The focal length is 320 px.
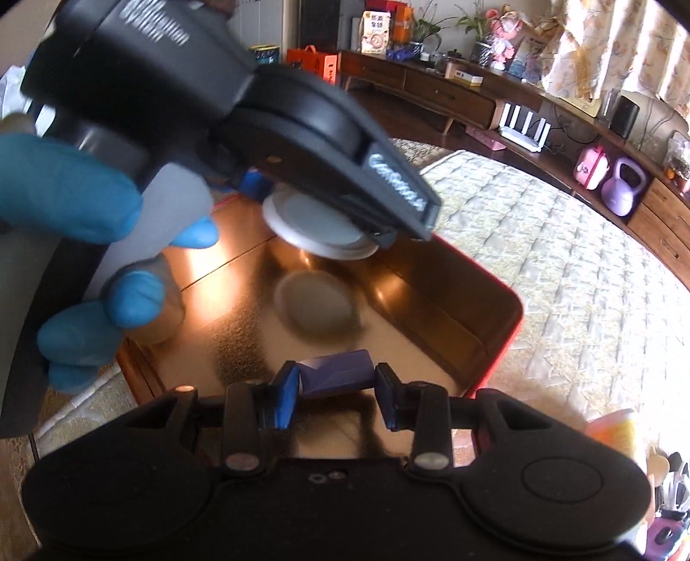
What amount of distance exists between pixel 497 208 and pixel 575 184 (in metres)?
1.307

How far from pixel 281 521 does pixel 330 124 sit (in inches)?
3.23

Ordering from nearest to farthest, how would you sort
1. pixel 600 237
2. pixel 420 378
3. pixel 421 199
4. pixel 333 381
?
pixel 421 199 < pixel 333 381 < pixel 420 378 < pixel 600 237

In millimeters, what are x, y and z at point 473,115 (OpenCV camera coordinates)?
(691, -924, 1361)

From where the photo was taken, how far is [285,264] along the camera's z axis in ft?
0.787

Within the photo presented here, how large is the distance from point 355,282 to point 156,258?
15.2 cm

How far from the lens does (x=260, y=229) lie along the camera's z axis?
0.234 m

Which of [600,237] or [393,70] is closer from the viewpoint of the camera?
[600,237]

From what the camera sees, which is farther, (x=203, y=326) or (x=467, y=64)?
(x=467, y=64)

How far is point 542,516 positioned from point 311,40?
8.646 feet

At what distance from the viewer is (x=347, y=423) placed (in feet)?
0.555

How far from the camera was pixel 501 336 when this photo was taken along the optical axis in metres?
0.165

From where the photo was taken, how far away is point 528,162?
4.907 feet

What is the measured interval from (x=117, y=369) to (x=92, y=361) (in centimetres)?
12.8

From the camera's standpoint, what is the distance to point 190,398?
0.081 m

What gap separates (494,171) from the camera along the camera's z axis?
1.226ft

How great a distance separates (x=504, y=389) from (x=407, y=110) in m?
2.024

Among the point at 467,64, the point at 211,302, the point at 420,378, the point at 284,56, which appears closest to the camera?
the point at 420,378

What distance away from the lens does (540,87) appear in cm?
113.6

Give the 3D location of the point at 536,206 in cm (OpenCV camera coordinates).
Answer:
(24.6, -10.9, 33.4)

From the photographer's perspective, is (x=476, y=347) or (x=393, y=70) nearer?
(x=476, y=347)

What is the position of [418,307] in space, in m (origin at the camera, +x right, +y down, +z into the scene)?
(0.055, 0.009, 0.218)

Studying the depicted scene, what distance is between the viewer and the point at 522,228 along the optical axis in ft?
0.995
